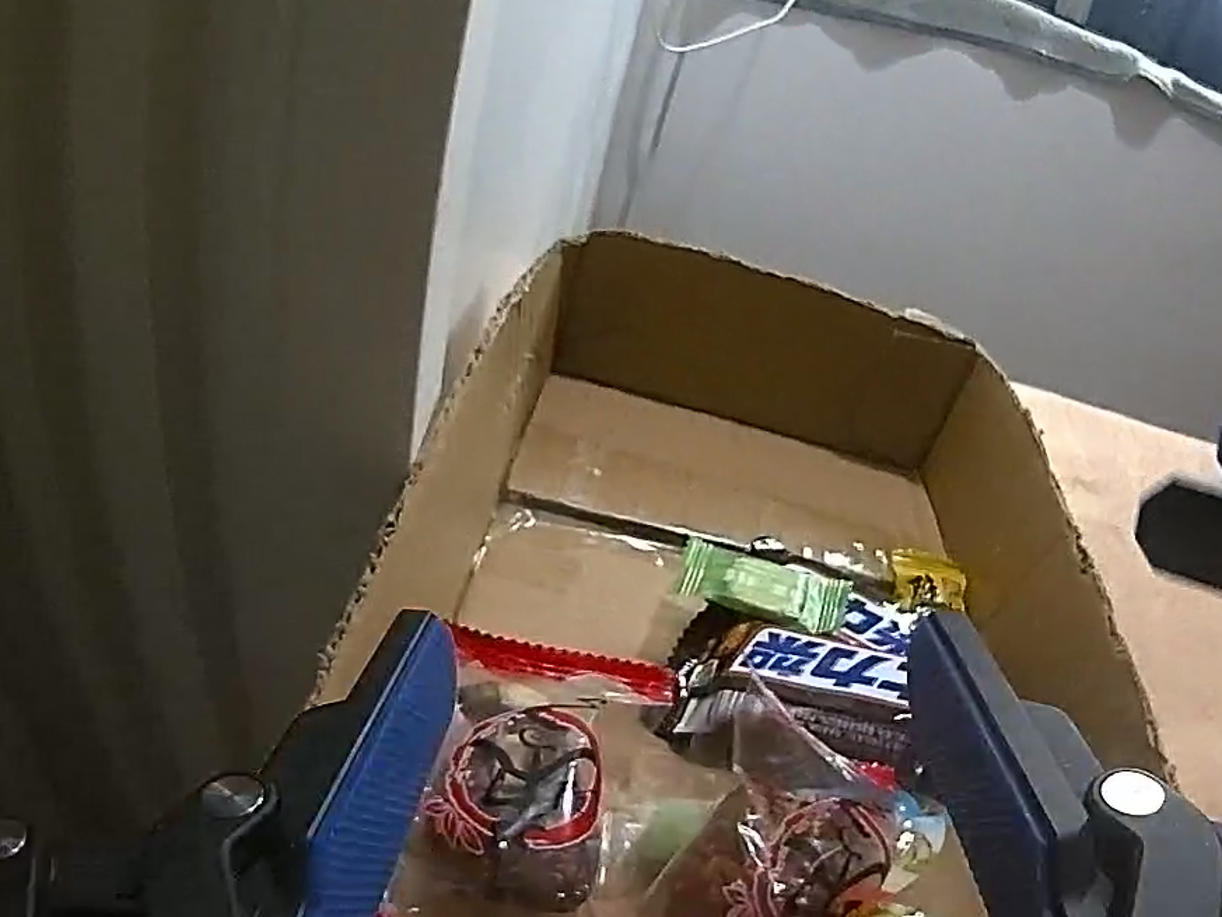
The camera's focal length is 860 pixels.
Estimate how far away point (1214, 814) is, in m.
0.220
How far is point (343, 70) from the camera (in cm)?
13.1
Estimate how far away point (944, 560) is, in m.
0.274
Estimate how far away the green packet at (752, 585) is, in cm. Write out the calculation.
Real size ≈ 4.6 cm
Edges: (683, 566), (844, 610)
Apparent size = √((844 − 683)² + (610 − 566)²) = 167 px
Distance = focal length × real size / apparent size = 860 × 4.6 / 167 = 23.7 cm
